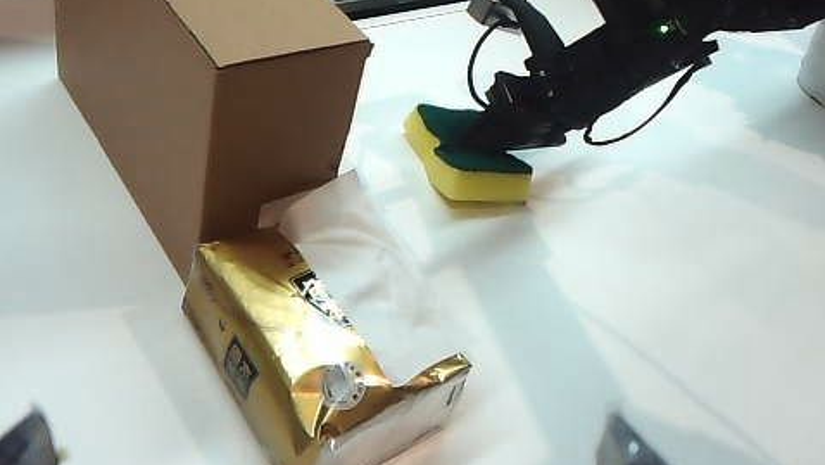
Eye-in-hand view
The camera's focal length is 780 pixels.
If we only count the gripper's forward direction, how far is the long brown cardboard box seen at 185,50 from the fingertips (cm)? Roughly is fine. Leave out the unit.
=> 30
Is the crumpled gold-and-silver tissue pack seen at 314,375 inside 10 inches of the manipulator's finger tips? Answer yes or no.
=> No.
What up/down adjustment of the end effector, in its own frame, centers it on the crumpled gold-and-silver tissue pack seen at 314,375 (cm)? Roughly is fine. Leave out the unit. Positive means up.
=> -21
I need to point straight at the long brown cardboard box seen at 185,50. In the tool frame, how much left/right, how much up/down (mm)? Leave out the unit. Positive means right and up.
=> [-101, -77]
